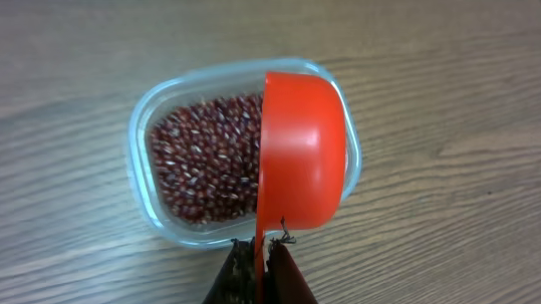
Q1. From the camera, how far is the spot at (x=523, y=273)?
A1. 35.6 cm.

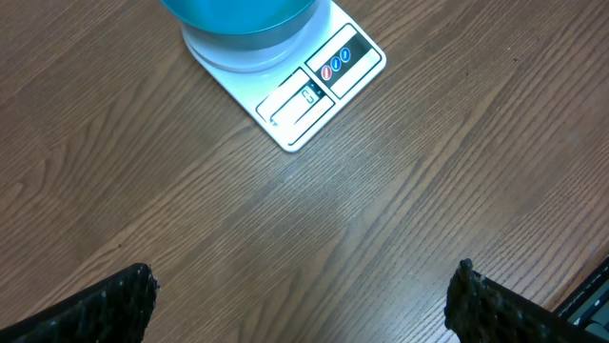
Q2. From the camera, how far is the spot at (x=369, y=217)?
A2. 33.1 cm.

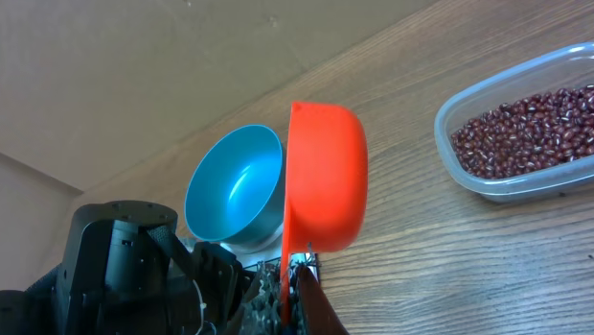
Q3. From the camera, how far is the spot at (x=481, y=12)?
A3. 44.6 cm.

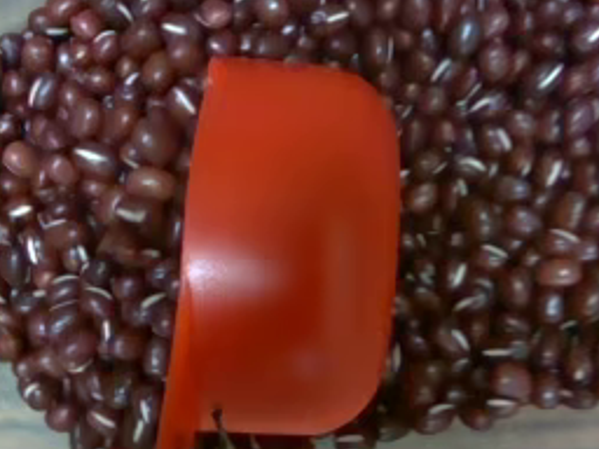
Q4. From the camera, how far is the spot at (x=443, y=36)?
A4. 14.4 cm.

